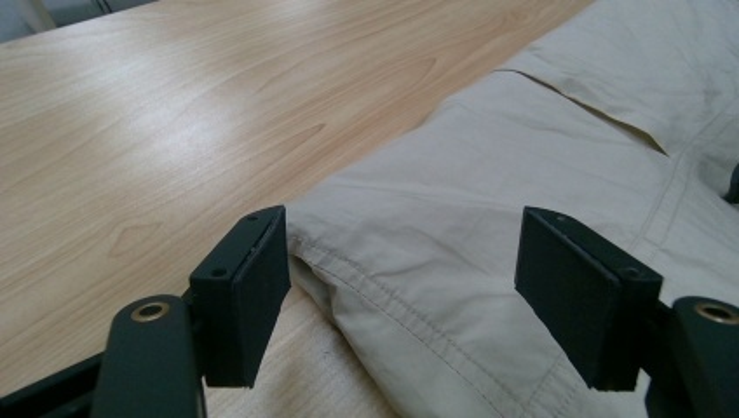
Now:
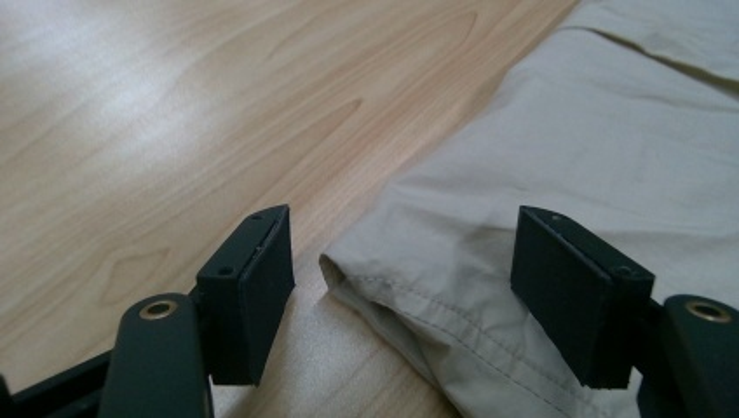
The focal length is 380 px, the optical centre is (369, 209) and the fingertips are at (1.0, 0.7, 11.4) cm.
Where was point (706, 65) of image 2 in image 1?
[605, 109]
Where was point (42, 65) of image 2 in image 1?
[92, 93]
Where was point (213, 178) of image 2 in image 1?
[202, 176]
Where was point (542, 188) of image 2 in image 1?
[443, 184]
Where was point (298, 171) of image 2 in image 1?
[266, 174]
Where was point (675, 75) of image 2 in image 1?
[581, 113]
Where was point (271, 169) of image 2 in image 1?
[245, 172]
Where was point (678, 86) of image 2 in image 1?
[580, 122]
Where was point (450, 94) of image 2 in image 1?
[397, 122]
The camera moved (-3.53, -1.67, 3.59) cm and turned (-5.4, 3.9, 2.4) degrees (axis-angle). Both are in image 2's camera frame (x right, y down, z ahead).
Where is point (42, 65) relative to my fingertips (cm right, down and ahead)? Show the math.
Same point in image 1: (92, 93)
Lens distortion: small
With the camera's turn undone = (92, 93) rotated by (5.4, -3.9, -2.4) degrees = (34, 58)
Shift in x = 34 - 42 = -8 px, too small to triangulate
Estimated depth ≈ 14.9 cm
Right of the camera ≈ -13.0 cm
Down from the camera ≈ -5.7 cm
From the fingertips = (right, down, depth) - fingertips = (-13.0, -5.7, 14.9) - (1.0, 0.7, 11.4) = (-14.0, -6.4, 3.5) cm
Between the fingers? no
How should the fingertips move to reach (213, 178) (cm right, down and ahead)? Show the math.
Same point in image 1: (202, 176)
Lens distortion: small
With the camera's turn undone = (202, 176) rotated by (5.4, -3.9, -2.4) degrees = (166, 146)
Shift in x = 166 - 213 = -47 px
Pixels from centre = 166 - 369 = -203 px
Depth = (focal length · move right - pixels from centre · move ahead) / shift = (380 · (-3.53) - (-203) · 3.59) / (-47) = (-1341.4 - (-728.77)) / (-47) = -612.63 / (-47) = 13.0 cm
Right of the camera = (x - centre x) · depth / focal length = (213 - 369) · 13.0 / 380 = -5.3 cm
Down from the camera = (y - centre y) · depth / focal length = (178 - 209) · 13.0 / 380 = -1.1 cm
From the fingertips = (right, down, depth) - fingertips = (-5.3, -1.1, 13.0) - (1.0, 0.7, 11.4) = (-6.3, -1.8, 1.6) cm
Between the fingers? no
